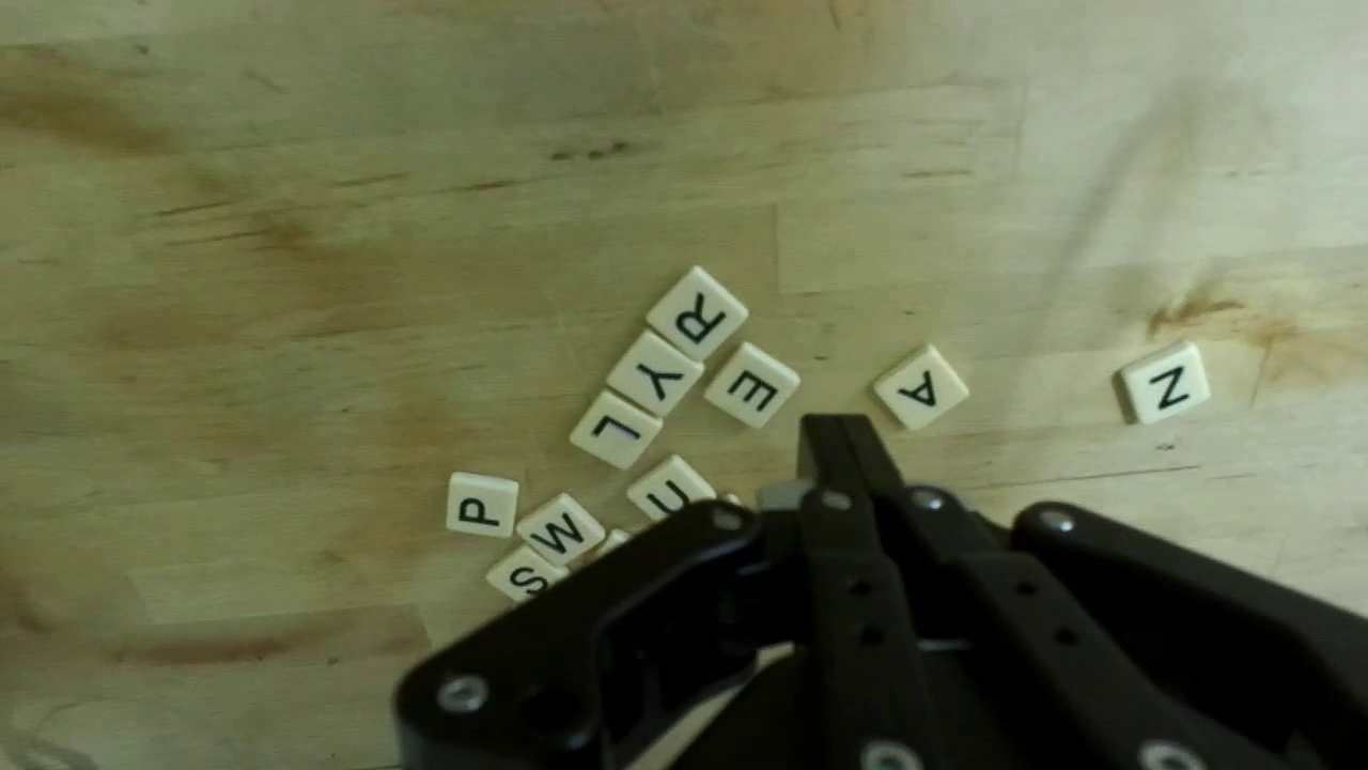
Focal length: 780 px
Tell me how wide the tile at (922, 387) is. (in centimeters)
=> approx. 2cm
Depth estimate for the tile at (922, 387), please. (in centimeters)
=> approx. 21cm
